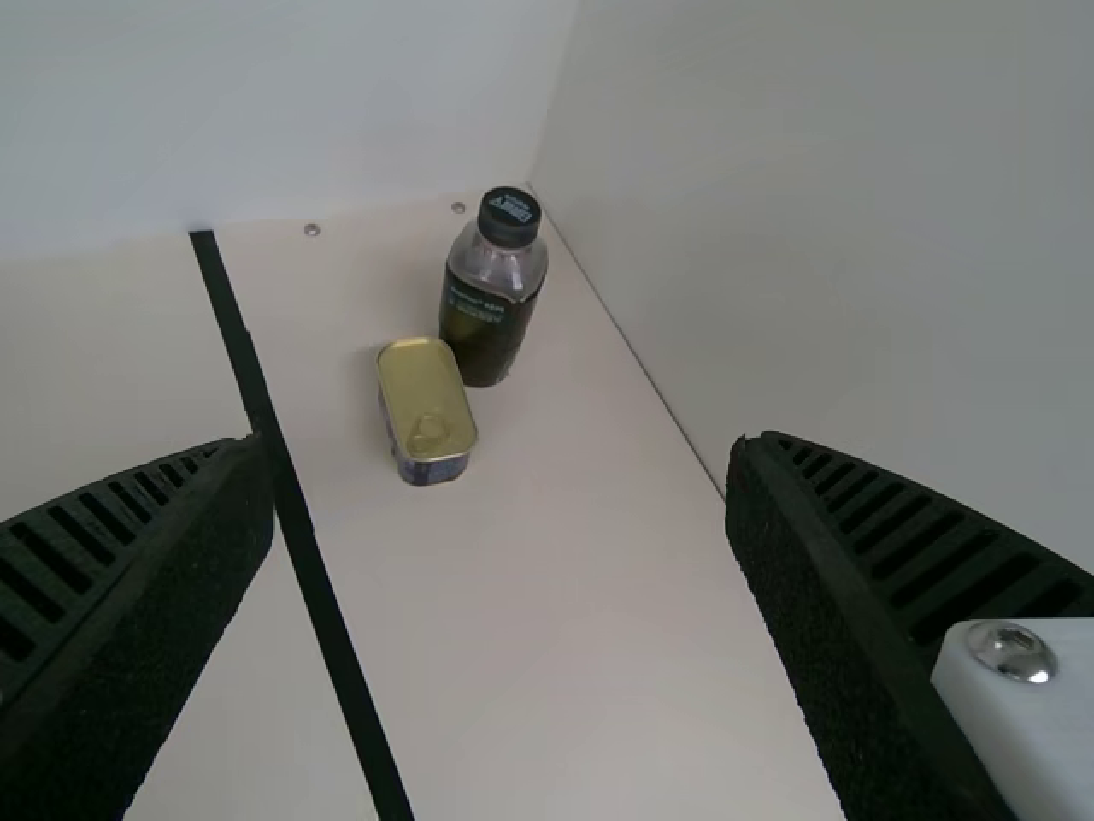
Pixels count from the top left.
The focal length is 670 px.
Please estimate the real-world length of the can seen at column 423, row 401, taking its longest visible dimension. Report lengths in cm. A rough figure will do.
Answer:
11 cm
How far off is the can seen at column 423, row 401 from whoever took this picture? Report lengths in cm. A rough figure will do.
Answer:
47 cm
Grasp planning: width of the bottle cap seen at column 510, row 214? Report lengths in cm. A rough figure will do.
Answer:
4 cm
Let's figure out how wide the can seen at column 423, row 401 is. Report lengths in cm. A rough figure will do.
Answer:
6 cm
